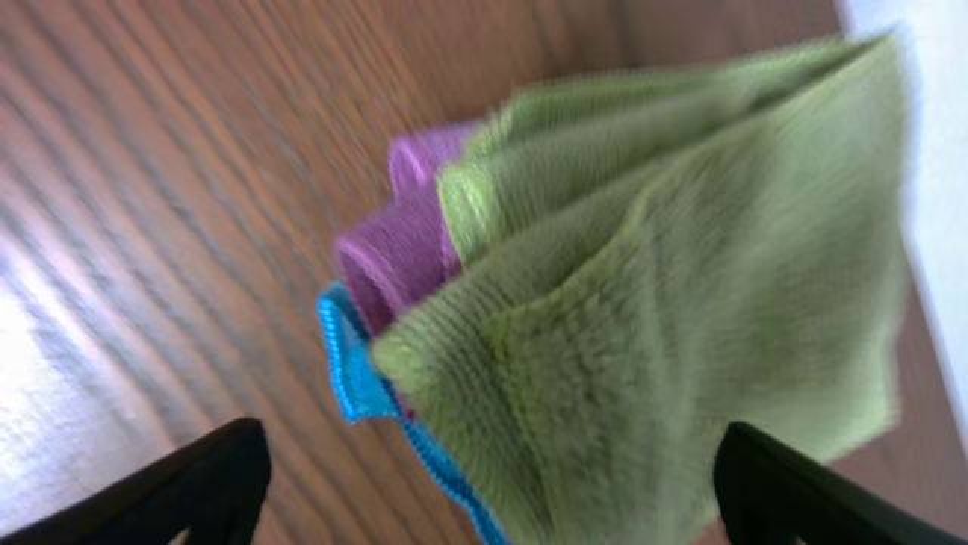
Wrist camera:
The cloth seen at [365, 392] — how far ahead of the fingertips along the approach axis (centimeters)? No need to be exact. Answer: 7
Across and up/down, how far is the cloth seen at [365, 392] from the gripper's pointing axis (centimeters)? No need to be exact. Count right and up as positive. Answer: [-4, -4]
